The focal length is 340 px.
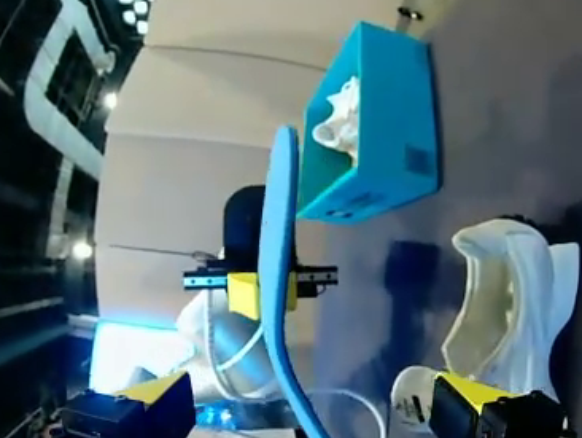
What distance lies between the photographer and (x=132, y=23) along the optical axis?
4.554 meters

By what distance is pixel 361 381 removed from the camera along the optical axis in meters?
0.638

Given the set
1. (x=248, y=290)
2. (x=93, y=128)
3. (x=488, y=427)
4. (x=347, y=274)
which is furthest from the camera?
(x=93, y=128)

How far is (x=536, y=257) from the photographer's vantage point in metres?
0.227

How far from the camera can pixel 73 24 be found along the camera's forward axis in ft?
12.536

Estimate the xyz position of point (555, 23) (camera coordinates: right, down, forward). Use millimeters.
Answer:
(298, -244, 248)

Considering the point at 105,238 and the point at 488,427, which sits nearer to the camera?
the point at 488,427

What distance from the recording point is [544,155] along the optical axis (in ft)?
0.925

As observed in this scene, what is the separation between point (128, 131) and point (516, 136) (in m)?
1.930

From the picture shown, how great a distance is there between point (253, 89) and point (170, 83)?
1.778 feet

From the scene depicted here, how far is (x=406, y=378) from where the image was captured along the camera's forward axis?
0.807 feet

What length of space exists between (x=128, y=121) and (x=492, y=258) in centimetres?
201.0

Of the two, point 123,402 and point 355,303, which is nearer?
point 123,402

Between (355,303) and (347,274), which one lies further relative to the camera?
(347,274)

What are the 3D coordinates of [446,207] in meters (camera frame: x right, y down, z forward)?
(0.228, -0.020, 0.458)

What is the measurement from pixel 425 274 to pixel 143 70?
2.183 meters

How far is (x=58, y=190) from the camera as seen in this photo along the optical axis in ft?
15.370

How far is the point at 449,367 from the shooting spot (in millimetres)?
249

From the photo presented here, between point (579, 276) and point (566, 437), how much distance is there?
10.73 inches

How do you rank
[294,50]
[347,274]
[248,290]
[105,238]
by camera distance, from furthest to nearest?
[294,50]
[105,238]
[347,274]
[248,290]

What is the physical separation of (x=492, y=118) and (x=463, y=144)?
66 mm

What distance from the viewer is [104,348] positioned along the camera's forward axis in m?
1.642

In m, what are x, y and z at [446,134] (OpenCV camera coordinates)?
(0.239, -0.138, 0.476)
